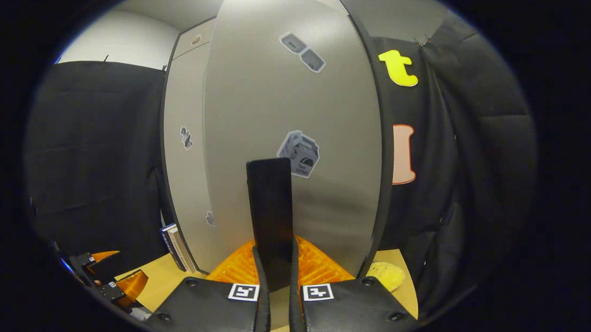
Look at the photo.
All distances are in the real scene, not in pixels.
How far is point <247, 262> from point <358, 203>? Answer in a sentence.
Point <358, 203> lies at a distance from point <247, 262> of about 10.6 centimetres.
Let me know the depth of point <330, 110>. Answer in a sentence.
Along the camera's viewing axis, point <330, 110> is 13.3 centimetres out.
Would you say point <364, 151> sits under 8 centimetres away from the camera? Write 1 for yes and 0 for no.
0
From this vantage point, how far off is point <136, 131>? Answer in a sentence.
Looking through the camera, point <136, 131> is about 58.2 centimetres away.
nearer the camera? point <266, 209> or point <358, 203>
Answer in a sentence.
Of point <266, 209> and point <358, 203>, the camera is closer to point <266, 209>.
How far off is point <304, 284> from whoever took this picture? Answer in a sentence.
Looking through the camera, point <304, 284> is about 6.4 centimetres away.
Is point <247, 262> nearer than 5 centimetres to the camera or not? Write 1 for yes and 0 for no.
0
